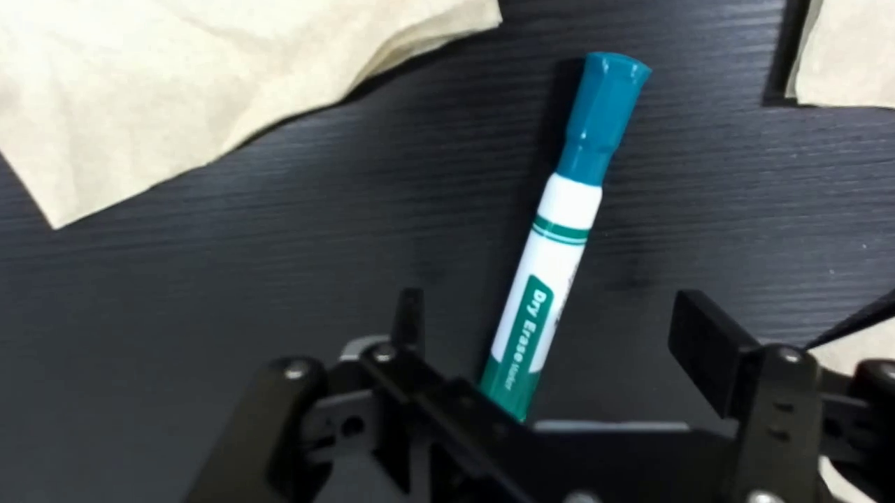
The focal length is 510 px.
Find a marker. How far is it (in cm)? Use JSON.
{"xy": [617, 74], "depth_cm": 14.1}
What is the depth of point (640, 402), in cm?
20.1
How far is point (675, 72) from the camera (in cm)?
15.6
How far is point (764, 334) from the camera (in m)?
0.188
